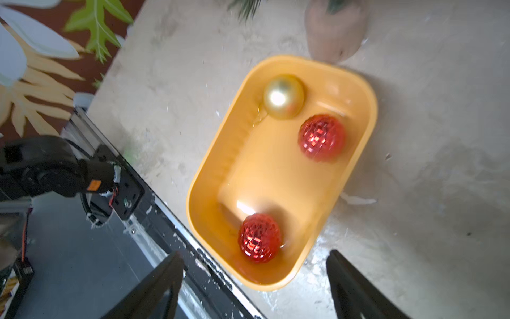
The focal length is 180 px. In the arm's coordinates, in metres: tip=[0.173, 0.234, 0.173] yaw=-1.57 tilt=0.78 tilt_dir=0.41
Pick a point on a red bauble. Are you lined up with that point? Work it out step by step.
Red bauble: at (259, 239)
Going straight down, the gripper lands at: (299, 228)
Gap right in the image ≈ -0.040 m
Gap up in the image ≈ -0.009 m
Image right, in the arm's axes = (cos(yaw), sin(yaw)) = (cos(-1.57), sin(-1.57)) = (0.001, -1.000)
Image up, in the arm's axes = (-sin(yaw), cos(yaw)) = (1.000, 0.001)
Move = gap right × image right + gap up × image up = -0.040 × (0.001, -1.000) + (-0.009) × (1.000, 0.001) = (-0.009, 0.040) m
Goal = tip + move = (0.173, 0.234) + (-0.009, 0.040) = (0.164, 0.274) m
Distance to move = √((-0.009)² + 0.040²) = 0.041 m
Lined up (within 0.02 m)? 0.041 ≥ 0.02, so no
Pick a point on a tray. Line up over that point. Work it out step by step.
Tray: at (255, 174)
Going straight down, the gripper lands at: (299, 228)
Gap right in the image ≈ -0.061 m
Gap up in the image ≈ 0.071 m
Image right, in the arm's axes = (cos(yaw), sin(yaw)) = (cos(-1.57), sin(-1.57)) = (0.001, -1.000)
Image up, in the arm's axes = (-sin(yaw), cos(yaw)) = (1.000, 0.001)
Move = gap right × image right + gap up × image up = -0.061 × (0.001, -1.000) + 0.071 × (1.000, 0.001) = (0.071, 0.061) m
Goal = tip + move = (0.173, 0.234) + (0.071, 0.061) = (0.244, 0.295) m
Distance to move = √(0.071² + 0.061²) = 0.094 m
Already lined up (within 0.02 m)? 0.094 ≥ 0.02, so no
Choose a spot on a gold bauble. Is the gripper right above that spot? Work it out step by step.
Gold bauble: at (284, 92)
Going straight down, the gripper lands at: (299, 228)
Gap right in the image ≈ -0.003 m
Gap up in the image ≈ 0.162 m
Image right, in the arm's axes = (cos(yaw), sin(yaw)) = (cos(-1.57), sin(-1.57)) = (0.001, -1.000)
Image up, in the arm's axes = (-sin(yaw), cos(yaw)) = (1.000, 0.001)
Move = gap right × image right + gap up × image up = -0.003 × (0.001, -1.000) + 0.162 × (1.000, 0.001) = (0.162, 0.003) m
Goal = tip + move = (0.173, 0.234) + (0.162, 0.003) = (0.335, 0.237) m
Distance to move = √(0.162² + 0.003²) = 0.162 m
Lined up (within 0.02 m)? 0.162 ≥ 0.02, so no
